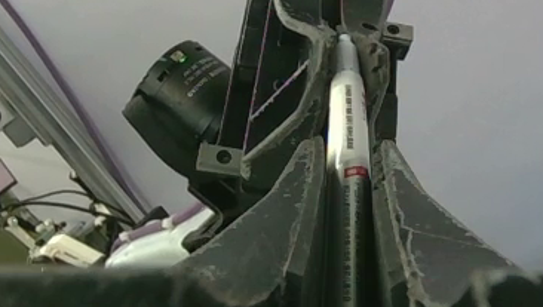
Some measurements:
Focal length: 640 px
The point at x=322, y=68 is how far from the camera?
That's 194 mm.
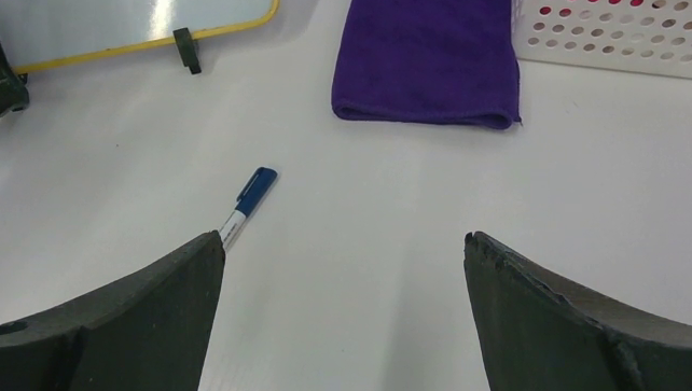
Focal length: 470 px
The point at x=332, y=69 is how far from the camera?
That's 405 mm.
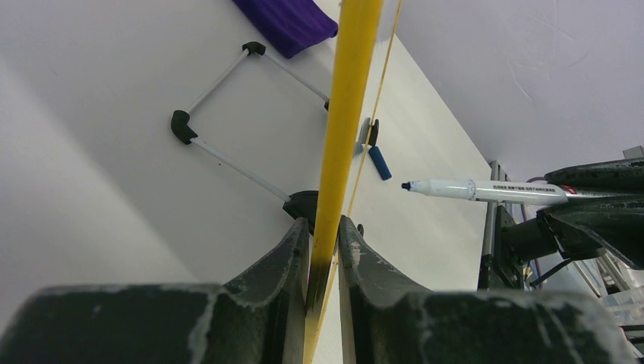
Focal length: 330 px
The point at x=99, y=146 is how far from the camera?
That's 189 mm.
